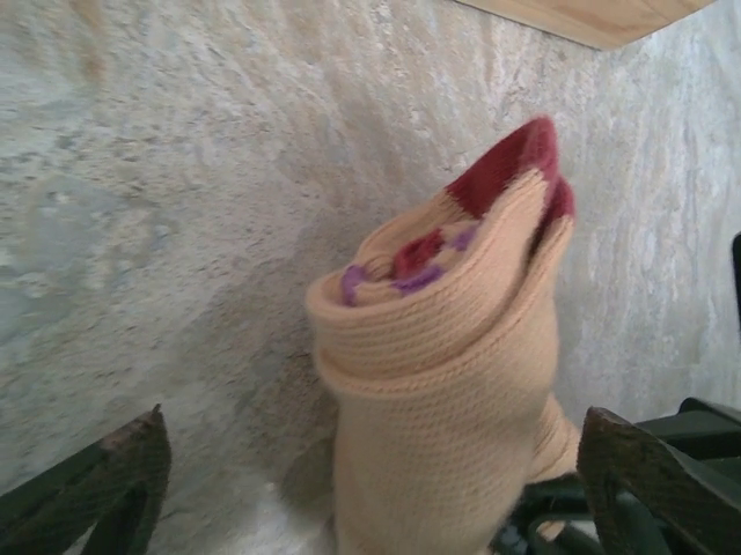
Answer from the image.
(1) In the wrist cam view, is the tan sock at pixel 435,349 up or down from where the gripper points, and by how much? In cm, please.
Solution: 2.5 up
(2) Estimate how far the tan sock at pixel 435,349 sits to the left or right of the gripper tips. In cm, please.
Solution: 1.1 to the right
